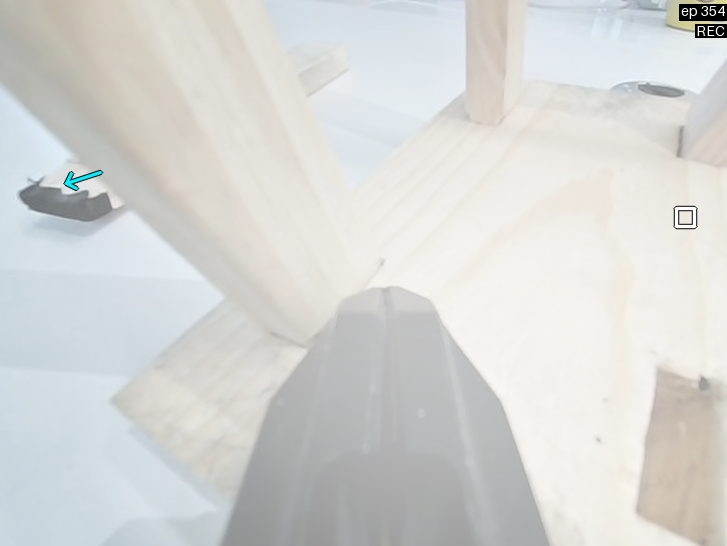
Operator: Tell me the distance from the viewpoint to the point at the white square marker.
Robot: 12.4 centimetres
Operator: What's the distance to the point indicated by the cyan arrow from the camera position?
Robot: 18.4 centimetres
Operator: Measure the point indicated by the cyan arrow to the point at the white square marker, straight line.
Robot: 26.4 centimetres
